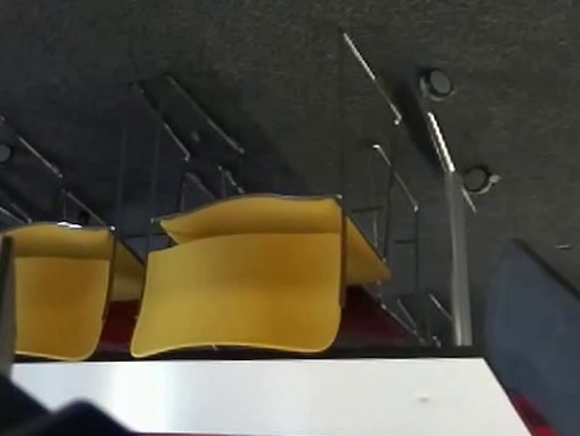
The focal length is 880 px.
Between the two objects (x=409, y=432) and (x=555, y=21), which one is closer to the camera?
(x=555, y=21)

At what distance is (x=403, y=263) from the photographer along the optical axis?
3.274m

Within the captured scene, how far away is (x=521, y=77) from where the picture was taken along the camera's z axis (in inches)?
89.05

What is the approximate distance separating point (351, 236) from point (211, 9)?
1.995 ft

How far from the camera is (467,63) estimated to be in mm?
2213

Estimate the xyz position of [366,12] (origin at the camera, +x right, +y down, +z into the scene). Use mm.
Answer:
(166, -464, 2047)

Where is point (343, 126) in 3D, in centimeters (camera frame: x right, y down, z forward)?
(13.7, -25.2, 248.7)

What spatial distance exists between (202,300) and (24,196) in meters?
1.346

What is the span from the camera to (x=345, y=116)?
96.32 inches

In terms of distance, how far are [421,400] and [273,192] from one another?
0.931 meters

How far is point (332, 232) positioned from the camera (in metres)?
1.938

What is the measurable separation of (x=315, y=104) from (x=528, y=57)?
0.517 m

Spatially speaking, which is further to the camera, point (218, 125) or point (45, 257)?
point (218, 125)

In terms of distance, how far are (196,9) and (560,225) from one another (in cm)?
144.9

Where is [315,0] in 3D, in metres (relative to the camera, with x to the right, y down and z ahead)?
(0.054, -0.487, 2.011)

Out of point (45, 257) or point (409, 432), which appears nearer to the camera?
point (45, 257)

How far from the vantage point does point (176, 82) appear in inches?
91.10

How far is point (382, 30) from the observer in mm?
2105

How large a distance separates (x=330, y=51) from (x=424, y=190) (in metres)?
0.759

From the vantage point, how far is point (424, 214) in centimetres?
294.7

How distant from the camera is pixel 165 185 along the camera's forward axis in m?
2.849
